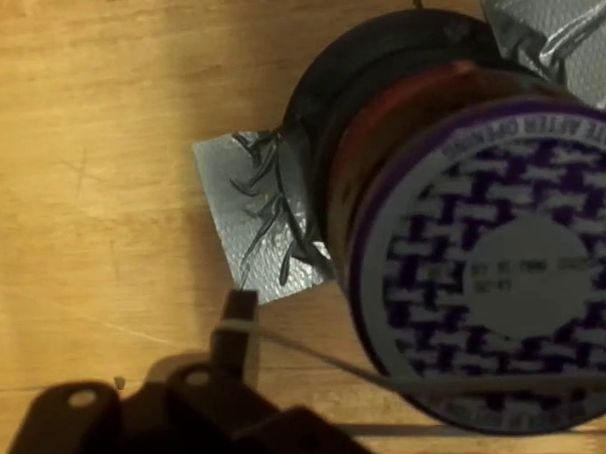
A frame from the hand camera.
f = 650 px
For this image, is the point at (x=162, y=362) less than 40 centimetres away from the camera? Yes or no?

Yes

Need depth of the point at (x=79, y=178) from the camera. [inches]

10.1 inches

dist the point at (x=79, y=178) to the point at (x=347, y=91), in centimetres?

11.2 centimetres

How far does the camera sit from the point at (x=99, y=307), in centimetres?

27.3 centimetres

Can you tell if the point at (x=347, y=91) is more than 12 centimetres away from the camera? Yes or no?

Yes

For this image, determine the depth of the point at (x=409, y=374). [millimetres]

126 millimetres

